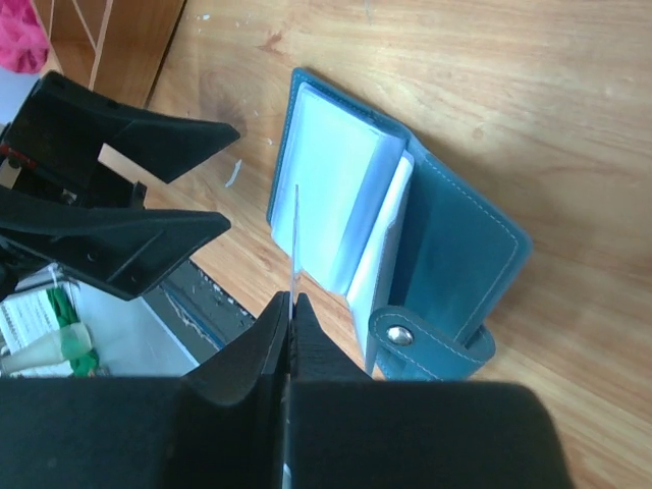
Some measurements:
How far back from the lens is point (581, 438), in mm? 177 mm.
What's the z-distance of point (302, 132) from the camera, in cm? 22.6 cm.
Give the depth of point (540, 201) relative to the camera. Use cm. 16.4 cm.
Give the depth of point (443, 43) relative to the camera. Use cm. 17.4 cm.
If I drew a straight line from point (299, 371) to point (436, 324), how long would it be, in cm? 12.4 cm.
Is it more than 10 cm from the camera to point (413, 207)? Yes.
